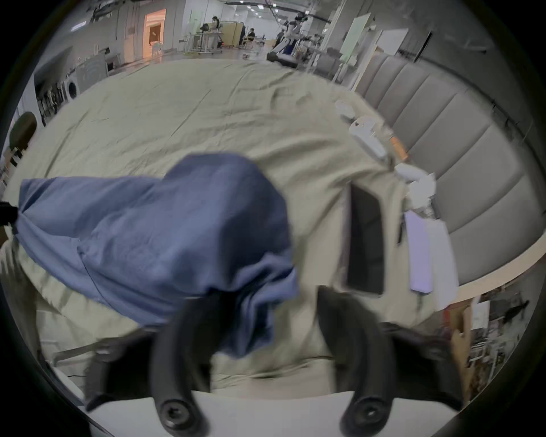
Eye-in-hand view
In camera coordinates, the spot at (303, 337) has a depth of 12.9 cm.
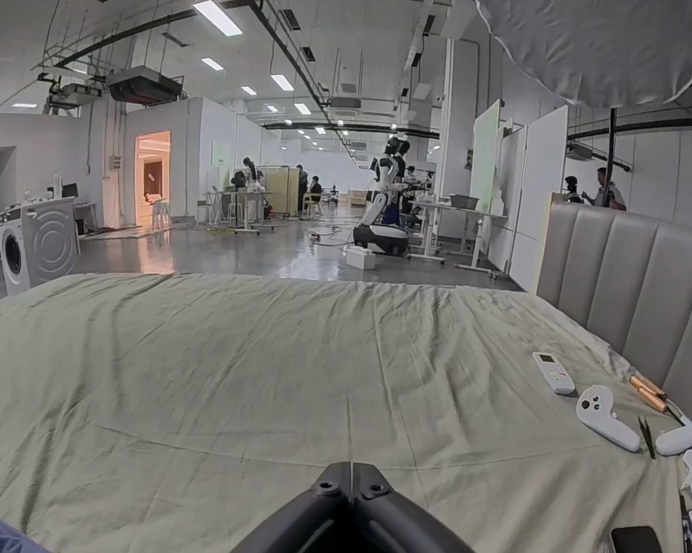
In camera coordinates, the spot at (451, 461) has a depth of 32.1 cm.
